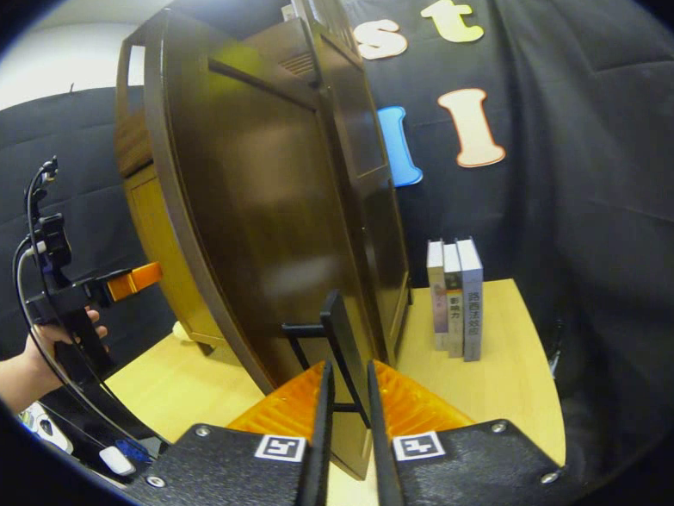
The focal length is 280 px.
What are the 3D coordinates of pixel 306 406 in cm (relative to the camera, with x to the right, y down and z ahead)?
(-1.3, 7.0, 9.4)

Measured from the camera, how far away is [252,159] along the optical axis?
0.15m

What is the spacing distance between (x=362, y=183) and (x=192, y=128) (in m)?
0.31

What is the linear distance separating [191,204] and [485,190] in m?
0.93

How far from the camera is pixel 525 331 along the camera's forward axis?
47.2 cm

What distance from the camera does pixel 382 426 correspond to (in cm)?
7.7

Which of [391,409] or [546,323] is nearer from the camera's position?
[391,409]

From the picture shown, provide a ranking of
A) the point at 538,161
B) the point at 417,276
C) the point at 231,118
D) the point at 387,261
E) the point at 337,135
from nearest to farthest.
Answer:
the point at 231,118, the point at 337,135, the point at 387,261, the point at 538,161, the point at 417,276

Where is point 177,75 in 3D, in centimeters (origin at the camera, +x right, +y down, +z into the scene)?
(-7.2, -8.7, 8.1)

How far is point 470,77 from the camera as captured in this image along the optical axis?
27.42 inches

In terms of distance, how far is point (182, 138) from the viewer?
90 millimetres

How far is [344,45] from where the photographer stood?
1.341ft

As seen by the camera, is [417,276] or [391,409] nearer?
[391,409]

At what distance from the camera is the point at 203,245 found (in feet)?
0.34

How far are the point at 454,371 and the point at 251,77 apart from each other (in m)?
0.57

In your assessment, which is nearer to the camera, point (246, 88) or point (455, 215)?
point (246, 88)

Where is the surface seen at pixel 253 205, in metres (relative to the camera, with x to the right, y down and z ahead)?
(-0.046, -0.029, 0.144)

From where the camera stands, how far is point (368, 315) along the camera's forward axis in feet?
1.25

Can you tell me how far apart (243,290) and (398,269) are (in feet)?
1.59

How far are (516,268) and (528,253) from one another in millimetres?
79

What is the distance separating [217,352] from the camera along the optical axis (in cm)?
71.6

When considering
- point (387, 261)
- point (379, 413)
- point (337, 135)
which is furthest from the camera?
point (387, 261)

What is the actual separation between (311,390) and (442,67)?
109.6cm
